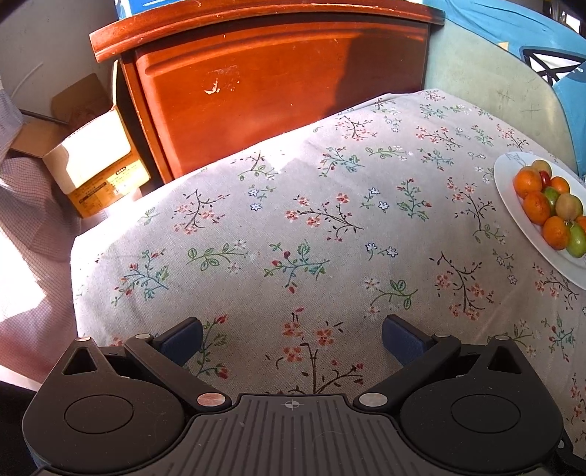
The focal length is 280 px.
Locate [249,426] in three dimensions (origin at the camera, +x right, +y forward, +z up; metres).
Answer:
(-0.010, 0.050, -0.041)

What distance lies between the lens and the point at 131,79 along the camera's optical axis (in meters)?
0.19

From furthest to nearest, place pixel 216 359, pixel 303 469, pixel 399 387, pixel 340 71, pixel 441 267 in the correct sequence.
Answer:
pixel 340 71 > pixel 441 267 > pixel 216 359 > pixel 399 387 > pixel 303 469

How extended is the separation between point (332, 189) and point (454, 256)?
116 millimetres

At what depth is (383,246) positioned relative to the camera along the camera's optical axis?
193 millimetres

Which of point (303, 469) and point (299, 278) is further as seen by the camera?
point (299, 278)

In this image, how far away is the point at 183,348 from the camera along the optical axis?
4.48 inches

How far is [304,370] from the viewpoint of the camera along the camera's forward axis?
138 millimetres

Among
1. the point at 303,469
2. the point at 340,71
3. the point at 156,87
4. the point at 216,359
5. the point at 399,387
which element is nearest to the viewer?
the point at 303,469

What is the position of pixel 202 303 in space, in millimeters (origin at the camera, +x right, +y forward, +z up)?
(-59, 169, -42)

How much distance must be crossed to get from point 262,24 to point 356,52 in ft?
0.46

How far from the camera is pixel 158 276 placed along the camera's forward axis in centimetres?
18.3

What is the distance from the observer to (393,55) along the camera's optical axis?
32.9 cm

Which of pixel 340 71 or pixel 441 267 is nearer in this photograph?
pixel 441 267

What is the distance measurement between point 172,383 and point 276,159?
239 millimetres

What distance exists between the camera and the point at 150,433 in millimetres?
42

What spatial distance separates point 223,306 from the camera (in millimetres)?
167

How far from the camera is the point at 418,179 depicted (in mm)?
243

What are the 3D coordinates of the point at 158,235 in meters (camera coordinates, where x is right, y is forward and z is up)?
(-0.113, 0.212, 0.003)

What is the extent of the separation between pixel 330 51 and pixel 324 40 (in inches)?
0.72

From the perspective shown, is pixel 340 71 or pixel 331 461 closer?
pixel 331 461

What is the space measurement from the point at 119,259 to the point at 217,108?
0.17 meters

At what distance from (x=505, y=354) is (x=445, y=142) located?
29.1 cm
